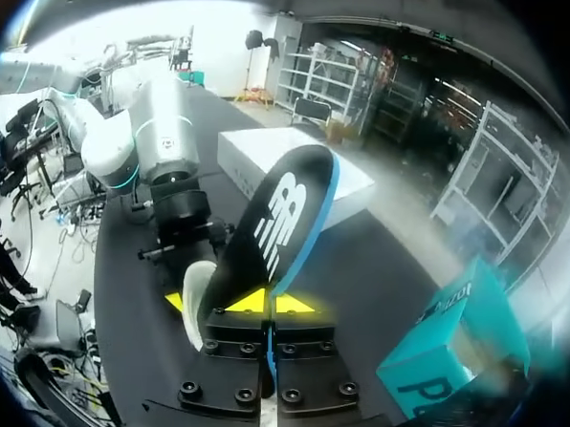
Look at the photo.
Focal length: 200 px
Camera distance of the white box seen at (246, 157)? Reply in plain English.

From the lens, the white box seen at (246, 157) is about 0.45 meters away.

What depth would a depth sensor at the camera report for the surface at (379, 196)? Reply in plain English.

Relative to the camera, the surface at (379, 196) sits at a depth of 2.29 meters.

Between the surface at (393, 169) and the surface at (382, 145), which is at greater depth? Reply in plain English.

Between the surface at (393, 169) and the surface at (382, 145), the one lying at greater depth is the surface at (382, 145).

Is the surface at (376, 373) nearer to the camera than the surface at (239, 82), or the other way round? Reply in plain English.

Between the surface at (239, 82) and the surface at (376, 373), the one that comes first in depth is the surface at (376, 373).

Identify the one closer to the camera: the surface at (127, 158) or the surface at (383, 196). Reply in plain English.

When the surface at (127, 158) and the surface at (383, 196) are compared by distance to the camera, the closer is the surface at (127, 158).

